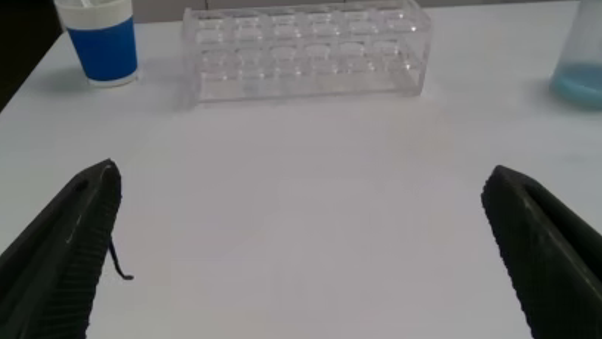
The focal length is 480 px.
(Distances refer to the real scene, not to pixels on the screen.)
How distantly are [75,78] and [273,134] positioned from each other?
25.6 centimetres

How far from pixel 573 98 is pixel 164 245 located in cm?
40.7

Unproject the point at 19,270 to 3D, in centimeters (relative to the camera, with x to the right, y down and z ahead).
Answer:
(-4.8, 1.7, 7.7)

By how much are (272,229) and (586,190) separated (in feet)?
0.799

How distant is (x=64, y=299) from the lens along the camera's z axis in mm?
78

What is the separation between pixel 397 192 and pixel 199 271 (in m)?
0.165

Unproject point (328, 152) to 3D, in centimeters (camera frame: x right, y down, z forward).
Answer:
(2.2, -1.4, 41.8)

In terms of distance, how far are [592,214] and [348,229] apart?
0.179 meters

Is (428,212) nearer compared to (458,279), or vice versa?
(458,279)

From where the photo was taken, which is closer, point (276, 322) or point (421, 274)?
point (276, 322)

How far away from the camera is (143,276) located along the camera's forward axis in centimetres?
30.6

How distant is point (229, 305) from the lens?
0.290 metres

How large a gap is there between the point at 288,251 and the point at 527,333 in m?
0.152

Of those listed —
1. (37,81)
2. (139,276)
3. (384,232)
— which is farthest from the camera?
(37,81)

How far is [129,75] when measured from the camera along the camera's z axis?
51.8 centimetres

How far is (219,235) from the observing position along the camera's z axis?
33.8 cm

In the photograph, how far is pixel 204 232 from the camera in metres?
0.340

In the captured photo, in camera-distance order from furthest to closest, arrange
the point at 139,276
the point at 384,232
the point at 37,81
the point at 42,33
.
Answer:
the point at 42,33
the point at 37,81
the point at 384,232
the point at 139,276

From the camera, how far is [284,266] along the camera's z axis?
317mm

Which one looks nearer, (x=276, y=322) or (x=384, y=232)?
(x=276, y=322)

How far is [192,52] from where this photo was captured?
45.6cm

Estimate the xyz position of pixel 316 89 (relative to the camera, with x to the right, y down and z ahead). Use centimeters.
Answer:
(1.4, -8.1, 49.4)

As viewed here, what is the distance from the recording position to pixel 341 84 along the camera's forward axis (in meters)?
0.495
